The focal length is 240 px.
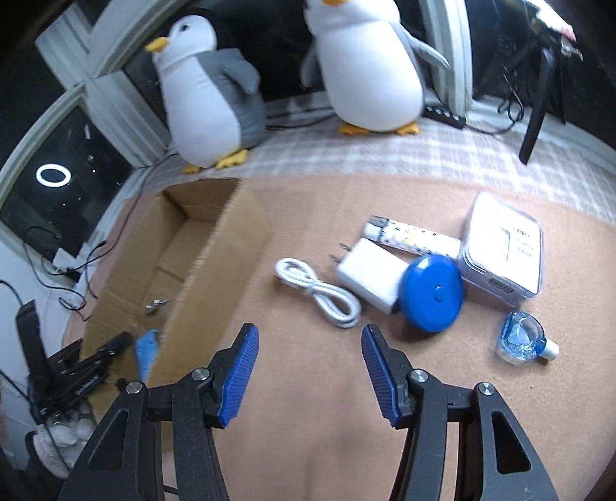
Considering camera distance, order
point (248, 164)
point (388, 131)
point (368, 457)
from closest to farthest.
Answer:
1. point (368, 457)
2. point (388, 131)
3. point (248, 164)

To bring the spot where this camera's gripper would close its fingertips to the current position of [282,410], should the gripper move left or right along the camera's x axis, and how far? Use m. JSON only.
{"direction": "left", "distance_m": 0.021}

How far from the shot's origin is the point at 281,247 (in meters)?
0.22

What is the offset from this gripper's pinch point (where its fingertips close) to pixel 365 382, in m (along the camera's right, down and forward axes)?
(0.037, 0.041, 0.015)

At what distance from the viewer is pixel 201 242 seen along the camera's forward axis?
0.26m

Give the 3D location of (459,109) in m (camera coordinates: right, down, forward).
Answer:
(0.209, -0.219, 0.227)

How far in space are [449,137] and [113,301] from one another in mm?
468

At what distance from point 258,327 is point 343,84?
269 mm

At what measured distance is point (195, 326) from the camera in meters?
0.16

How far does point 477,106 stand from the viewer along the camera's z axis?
0.723 feet

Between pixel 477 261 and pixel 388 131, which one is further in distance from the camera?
pixel 388 131

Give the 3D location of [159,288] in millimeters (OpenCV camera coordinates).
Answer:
(-187, 26, 253)

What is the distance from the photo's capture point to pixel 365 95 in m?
0.21

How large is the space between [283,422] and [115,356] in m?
0.25

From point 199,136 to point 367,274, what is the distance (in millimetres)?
321

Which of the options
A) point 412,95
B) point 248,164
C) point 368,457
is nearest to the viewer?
point 368,457

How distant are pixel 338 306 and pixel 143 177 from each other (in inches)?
25.70

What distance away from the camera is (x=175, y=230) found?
28.6 cm

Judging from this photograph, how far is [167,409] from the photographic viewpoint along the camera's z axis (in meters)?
0.06

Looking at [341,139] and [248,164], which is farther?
[248,164]

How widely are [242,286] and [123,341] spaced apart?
0.18 meters

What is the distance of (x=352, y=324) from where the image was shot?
0.539 feet

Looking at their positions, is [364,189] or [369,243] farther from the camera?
[364,189]

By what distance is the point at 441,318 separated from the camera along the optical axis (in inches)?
5.19

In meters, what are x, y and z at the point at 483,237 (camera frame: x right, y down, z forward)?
(0.118, -0.020, 0.129)

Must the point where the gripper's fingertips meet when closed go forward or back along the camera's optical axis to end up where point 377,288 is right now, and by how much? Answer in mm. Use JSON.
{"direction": "forward", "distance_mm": 21}

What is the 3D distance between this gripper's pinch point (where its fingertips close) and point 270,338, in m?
0.06
